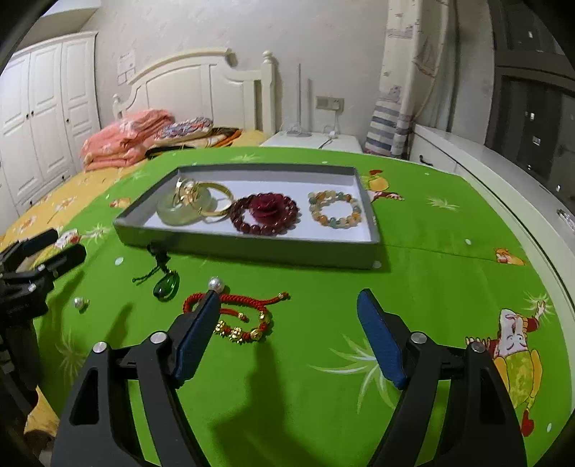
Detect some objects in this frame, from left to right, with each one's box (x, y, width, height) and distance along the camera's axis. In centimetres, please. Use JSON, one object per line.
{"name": "folded pink quilt", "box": [81, 109, 94, 61], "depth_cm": 100.4}
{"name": "folded pink quilt", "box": [85, 153, 60, 18], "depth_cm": 105.9}
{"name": "green pendant", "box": [153, 271, 26, 30], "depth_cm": 17.1}
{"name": "pale jade bangle", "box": [157, 187, 60, 39], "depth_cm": 24.4}
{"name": "gold bangle", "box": [189, 182, 45, 35], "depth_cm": 26.2}
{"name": "white pearl", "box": [208, 276, 17, 18], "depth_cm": 17.0}
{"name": "dark red bead bracelet", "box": [230, 193, 69, 43], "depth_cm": 23.8}
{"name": "white nightstand", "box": [261, 131, 102, 22], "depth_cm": 110.8}
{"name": "multicolored bead bracelet", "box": [308, 190, 54, 38], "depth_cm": 26.5}

